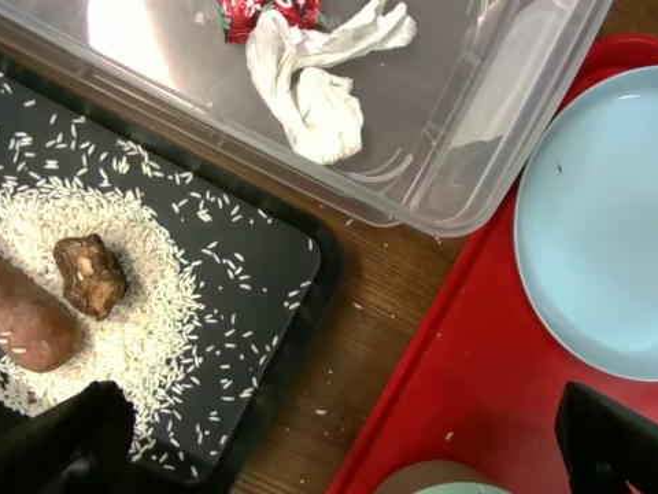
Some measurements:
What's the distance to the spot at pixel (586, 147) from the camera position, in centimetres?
26 centimetres

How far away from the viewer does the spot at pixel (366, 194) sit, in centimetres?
17 centimetres

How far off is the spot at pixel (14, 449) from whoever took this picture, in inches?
3 inches

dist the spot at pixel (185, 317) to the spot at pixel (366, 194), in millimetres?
142 millimetres

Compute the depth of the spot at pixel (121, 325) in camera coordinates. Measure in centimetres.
25 centimetres

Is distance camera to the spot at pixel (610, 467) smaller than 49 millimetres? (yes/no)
no

